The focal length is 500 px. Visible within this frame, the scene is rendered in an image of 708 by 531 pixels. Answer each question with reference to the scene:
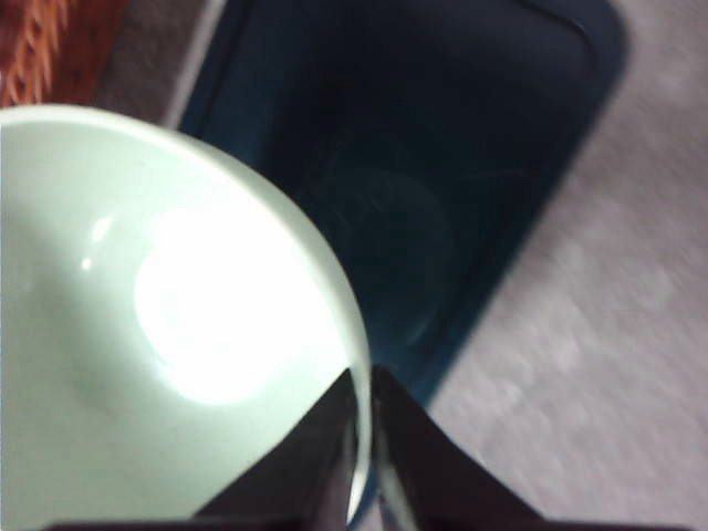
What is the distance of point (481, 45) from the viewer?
0.199 meters

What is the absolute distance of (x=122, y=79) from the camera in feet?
0.799

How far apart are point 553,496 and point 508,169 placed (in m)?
0.142

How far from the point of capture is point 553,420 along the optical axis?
214 mm

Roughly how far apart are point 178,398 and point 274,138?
11.8cm

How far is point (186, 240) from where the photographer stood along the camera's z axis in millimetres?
157

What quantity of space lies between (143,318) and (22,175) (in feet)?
0.190

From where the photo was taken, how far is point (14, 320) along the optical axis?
151 mm

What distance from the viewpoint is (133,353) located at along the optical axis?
0.555 ft

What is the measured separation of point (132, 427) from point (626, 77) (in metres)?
0.216

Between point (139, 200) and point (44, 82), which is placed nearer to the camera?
point (139, 200)

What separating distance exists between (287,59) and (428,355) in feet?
0.472

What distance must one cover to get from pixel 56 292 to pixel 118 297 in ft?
0.057

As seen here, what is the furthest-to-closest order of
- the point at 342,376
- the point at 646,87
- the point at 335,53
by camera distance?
1. the point at 335,53
2. the point at 646,87
3. the point at 342,376

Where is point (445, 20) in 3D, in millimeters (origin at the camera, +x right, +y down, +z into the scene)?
(33, -98, 201)

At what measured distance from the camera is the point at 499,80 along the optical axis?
0.651ft

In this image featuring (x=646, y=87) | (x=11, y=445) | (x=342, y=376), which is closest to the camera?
(x=342, y=376)

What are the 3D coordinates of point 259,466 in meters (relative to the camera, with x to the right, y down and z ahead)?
(-0.017, 0.032, 0.080)

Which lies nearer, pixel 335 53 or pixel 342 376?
pixel 342 376

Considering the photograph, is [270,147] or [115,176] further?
[270,147]

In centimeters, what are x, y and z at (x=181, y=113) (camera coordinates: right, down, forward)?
(-8.5, -7.1, 23.5)

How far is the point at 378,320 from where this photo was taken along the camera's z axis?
224 millimetres

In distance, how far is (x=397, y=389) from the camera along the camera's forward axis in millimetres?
111
